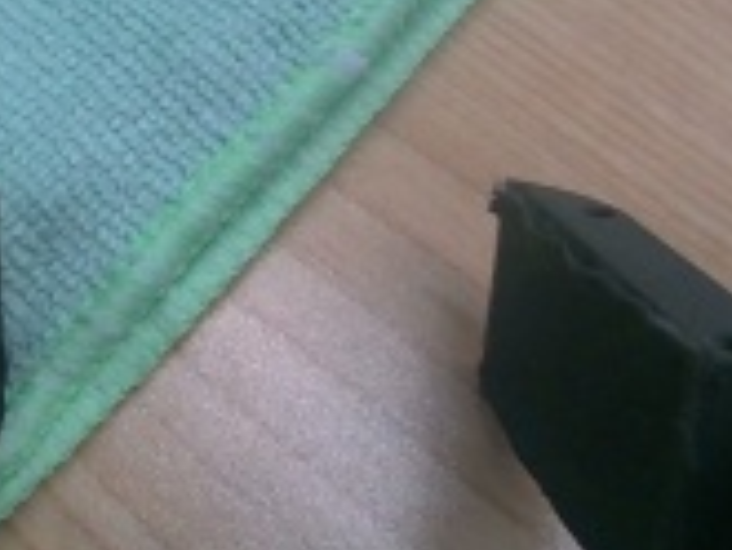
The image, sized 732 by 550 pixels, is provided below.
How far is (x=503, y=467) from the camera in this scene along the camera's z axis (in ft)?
0.36

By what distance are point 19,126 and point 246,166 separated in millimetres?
27

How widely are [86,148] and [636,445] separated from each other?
0.06 m

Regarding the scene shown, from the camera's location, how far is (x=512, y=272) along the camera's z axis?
0.09 m

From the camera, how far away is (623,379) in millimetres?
78

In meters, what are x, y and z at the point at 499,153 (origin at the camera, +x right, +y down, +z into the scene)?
(0.016, -0.015, 0.125)

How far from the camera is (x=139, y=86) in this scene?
0.10m

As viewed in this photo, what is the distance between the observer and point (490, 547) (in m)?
0.11

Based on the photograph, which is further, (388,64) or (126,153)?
(388,64)

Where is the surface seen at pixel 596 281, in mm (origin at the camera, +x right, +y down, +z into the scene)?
(17, 0, 80)

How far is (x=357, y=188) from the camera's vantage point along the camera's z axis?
119 millimetres

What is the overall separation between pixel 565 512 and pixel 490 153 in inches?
2.03

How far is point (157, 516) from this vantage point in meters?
0.10

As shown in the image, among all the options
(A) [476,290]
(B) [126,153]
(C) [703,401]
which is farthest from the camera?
(A) [476,290]

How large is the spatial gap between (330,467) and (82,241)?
0.04 meters

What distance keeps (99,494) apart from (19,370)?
18 mm

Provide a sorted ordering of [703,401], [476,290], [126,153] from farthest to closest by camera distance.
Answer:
[476,290] → [126,153] → [703,401]

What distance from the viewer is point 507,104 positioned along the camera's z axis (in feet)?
0.42

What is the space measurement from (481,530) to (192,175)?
0.05m

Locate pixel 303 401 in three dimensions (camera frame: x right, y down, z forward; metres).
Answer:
(-0.007, 0.014, 0.108)

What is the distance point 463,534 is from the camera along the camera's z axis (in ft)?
0.35

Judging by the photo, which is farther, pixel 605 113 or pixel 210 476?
pixel 605 113
